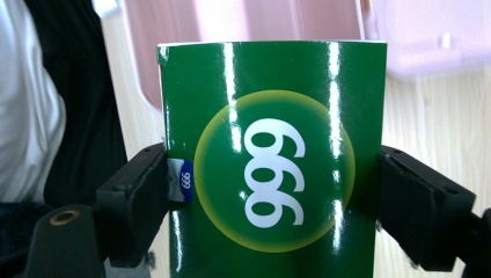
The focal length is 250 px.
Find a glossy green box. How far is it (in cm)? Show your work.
Position in the image: (273, 103)
Edges: (188, 160), (375, 158)
Apparent span = sqrt((375 - 188)**2 + (160 - 158)**2) = 187 px
Real span ~ 6.2 cm
Distance from the camera = focal length * real span / apparent span = 250 * 6.2 / 187 = 8.3 cm
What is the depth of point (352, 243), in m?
0.09
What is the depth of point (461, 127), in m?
0.31
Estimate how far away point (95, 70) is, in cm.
37.4
